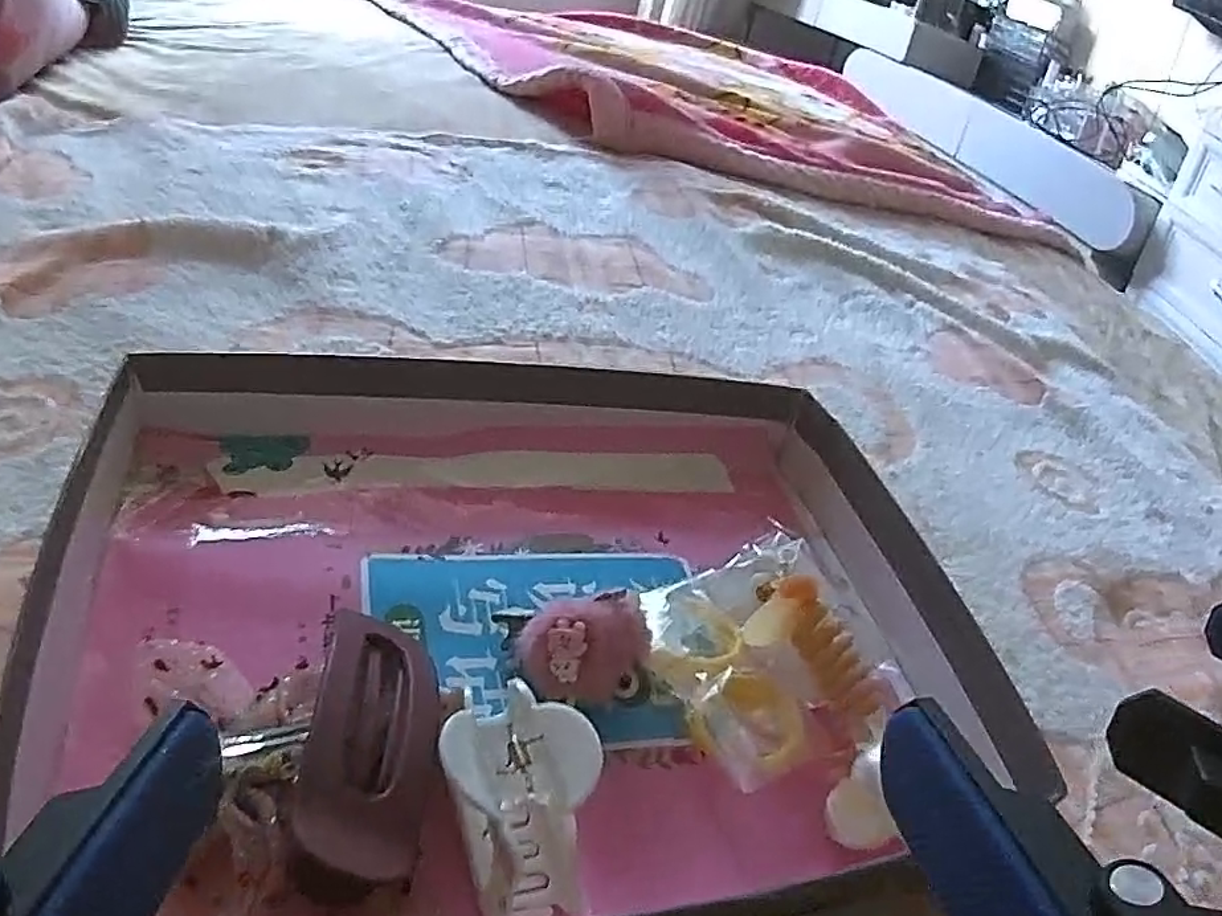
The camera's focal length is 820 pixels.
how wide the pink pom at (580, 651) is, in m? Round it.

About 0.04 meters

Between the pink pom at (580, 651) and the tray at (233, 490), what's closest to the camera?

The pink pom

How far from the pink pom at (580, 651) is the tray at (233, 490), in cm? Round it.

About 15 centimeters

